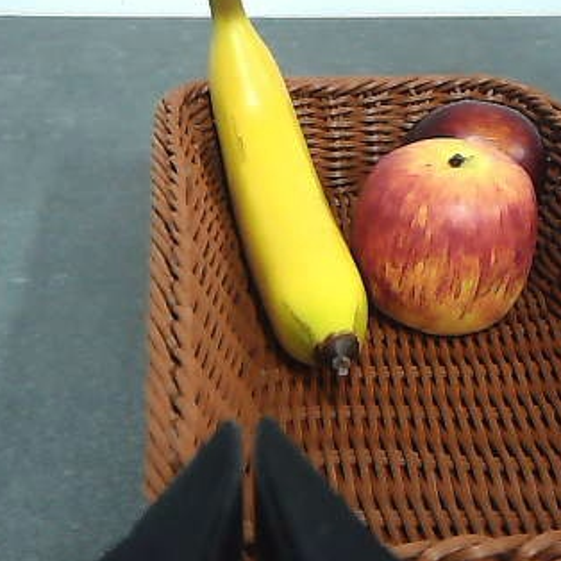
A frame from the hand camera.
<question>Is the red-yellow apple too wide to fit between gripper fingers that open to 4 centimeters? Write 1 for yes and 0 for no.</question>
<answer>1</answer>
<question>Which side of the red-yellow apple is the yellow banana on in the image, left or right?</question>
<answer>left</answer>
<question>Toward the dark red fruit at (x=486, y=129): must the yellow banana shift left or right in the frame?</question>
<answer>right</answer>
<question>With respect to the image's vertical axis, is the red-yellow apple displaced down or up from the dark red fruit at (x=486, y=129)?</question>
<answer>down</answer>
